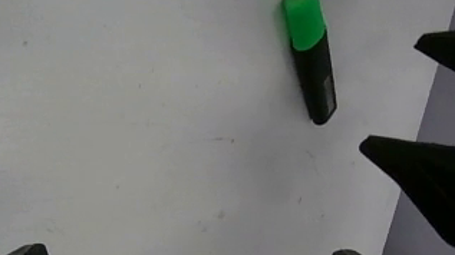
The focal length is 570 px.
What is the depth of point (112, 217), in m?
0.280
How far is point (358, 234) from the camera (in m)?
0.561
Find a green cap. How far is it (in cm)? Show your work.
Location: (300, 0)
Endpoints: (285, 19), (320, 12)
Apparent span = sqrt((320 - 285)^2 + (19 - 12)^2) = 36 px
Physical span ≈ 2.2 cm
Distance = focal length * physical span / apparent span = 570 * 2.2 / 36 = 34.8 cm
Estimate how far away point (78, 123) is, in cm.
24.4
